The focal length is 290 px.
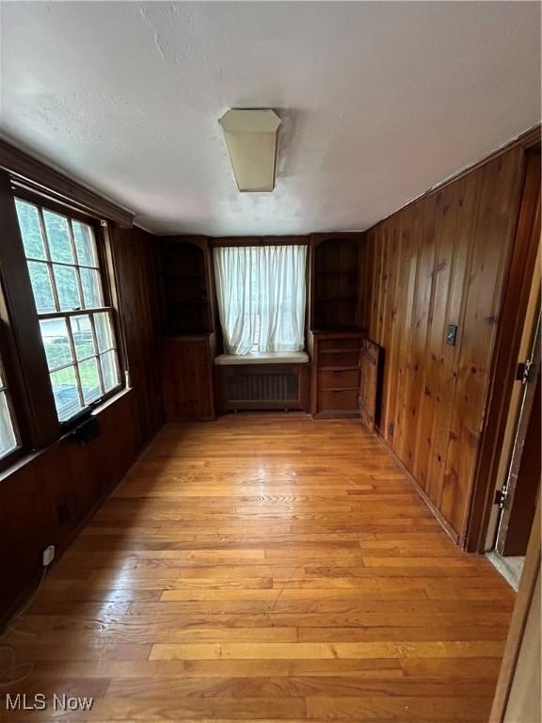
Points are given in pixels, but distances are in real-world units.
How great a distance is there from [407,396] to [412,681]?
169 cm

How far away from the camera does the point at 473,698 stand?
3.68 feet

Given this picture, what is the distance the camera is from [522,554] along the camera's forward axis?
5.54ft

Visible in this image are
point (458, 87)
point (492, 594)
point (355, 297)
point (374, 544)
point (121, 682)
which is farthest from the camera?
point (355, 297)

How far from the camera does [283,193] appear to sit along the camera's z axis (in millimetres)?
2012

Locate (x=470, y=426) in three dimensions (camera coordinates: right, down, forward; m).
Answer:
(1.14, 0.37, 1.66)

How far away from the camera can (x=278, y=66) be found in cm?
87

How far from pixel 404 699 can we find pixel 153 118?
7.96ft

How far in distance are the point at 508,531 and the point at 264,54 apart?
242 cm

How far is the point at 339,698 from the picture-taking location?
1.12 meters

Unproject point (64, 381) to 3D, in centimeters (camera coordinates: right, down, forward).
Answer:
(-136, 13, 193)

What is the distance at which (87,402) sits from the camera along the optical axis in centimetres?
217

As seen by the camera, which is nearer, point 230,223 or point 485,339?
point 485,339

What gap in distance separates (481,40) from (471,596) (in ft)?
7.23

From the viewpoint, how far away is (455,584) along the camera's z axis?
1.54 metres

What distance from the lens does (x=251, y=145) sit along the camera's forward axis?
47.7 inches

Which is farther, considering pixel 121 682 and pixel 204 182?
pixel 204 182

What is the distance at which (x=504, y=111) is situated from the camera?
1084 millimetres

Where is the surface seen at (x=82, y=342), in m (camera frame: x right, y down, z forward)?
(-1.38, -0.14, 2.14)

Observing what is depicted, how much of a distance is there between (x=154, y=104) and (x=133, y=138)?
0.97 ft

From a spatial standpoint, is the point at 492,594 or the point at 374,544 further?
the point at 374,544

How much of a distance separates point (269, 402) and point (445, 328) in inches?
89.6

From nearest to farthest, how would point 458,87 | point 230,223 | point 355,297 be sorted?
1. point 458,87
2. point 230,223
3. point 355,297
